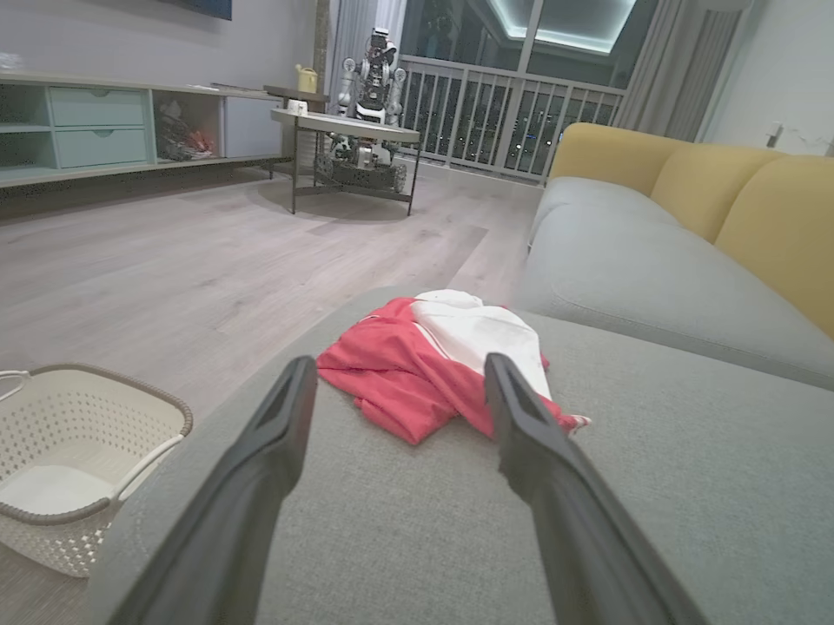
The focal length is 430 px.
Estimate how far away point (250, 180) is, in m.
2.686
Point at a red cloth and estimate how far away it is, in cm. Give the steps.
Location: (410, 384)
Edges: (375, 422), (447, 358)
Apparent span = √((447 − 375)² + (422 − 358)²) = 96 px
Actual span ≈ 7.4 cm
Depth = focal length × actual span ÷ apparent span = 430 × 7.4 ÷ 96 = 33.1 cm
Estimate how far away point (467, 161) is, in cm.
400.6
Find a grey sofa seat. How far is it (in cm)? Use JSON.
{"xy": [626, 276], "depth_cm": 81.1}
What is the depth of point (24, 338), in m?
0.944
